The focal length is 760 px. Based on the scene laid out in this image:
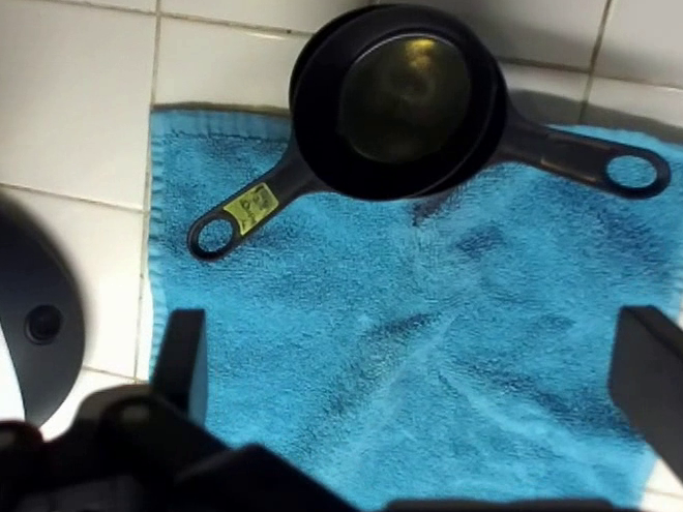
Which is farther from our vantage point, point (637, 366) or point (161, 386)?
point (637, 366)

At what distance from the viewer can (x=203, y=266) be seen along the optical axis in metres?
0.426

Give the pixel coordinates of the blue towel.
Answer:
(432, 297)

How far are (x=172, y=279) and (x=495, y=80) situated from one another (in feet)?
0.695

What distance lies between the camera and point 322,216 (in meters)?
0.420

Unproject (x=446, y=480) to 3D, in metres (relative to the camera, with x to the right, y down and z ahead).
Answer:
(0.062, 0.134, 0.464)

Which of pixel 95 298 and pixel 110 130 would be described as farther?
pixel 95 298

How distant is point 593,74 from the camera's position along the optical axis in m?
0.380

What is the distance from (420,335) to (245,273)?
0.343ft

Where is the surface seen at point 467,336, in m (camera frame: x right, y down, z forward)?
(0.069, 0.045, 0.431)

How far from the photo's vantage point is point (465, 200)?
400mm

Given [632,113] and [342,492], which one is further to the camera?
[342,492]

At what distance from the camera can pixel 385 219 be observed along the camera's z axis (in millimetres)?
415

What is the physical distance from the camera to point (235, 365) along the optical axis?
0.453m

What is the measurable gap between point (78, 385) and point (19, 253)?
10.0 cm

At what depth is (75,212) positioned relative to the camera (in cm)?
44.3

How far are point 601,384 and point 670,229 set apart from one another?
0.093 metres

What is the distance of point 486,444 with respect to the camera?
451mm
